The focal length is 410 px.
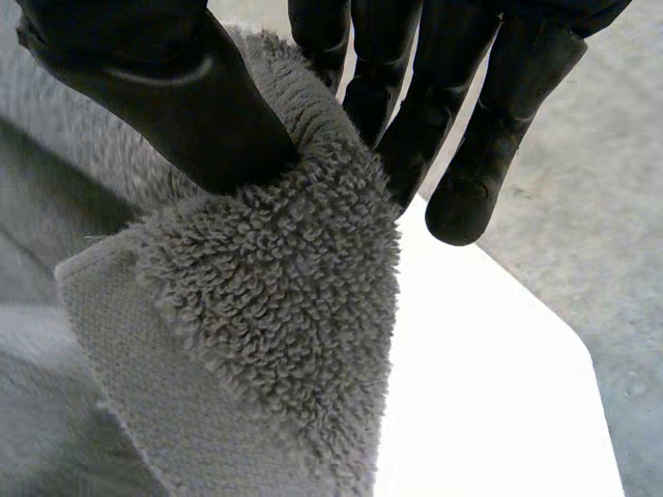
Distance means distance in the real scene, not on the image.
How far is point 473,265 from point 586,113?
26.1 centimetres

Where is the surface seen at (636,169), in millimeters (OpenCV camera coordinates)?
(424, -104, 555)

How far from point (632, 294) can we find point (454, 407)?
17.67 inches

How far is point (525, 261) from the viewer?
65.1 cm

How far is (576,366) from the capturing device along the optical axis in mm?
531

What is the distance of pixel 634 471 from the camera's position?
2.170ft

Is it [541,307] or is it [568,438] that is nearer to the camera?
[568,438]

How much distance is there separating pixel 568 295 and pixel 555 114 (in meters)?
0.277

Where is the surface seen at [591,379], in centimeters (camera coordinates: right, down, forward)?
(34.3, 17.5, 52.7)

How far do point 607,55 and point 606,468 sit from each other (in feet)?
1.641

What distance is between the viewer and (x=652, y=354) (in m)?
0.606

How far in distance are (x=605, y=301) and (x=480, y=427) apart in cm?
42.6

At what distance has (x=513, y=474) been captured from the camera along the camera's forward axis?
0.998 feet

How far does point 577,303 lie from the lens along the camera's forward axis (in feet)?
2.079

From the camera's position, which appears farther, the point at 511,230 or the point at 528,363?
the point at 511,230

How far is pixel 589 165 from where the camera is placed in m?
0.578

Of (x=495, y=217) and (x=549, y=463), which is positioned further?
(x=495, y=217)

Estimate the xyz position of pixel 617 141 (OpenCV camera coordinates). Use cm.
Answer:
(39.9, -14.3, 55.6)

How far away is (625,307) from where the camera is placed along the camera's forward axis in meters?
0.606

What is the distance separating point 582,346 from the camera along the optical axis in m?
0.600

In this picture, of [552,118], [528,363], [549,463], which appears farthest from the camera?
[552,118]

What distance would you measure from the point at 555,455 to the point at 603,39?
516 millimetres

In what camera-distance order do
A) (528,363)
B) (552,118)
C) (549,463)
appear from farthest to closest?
(552,118), (528,363), (549,463)
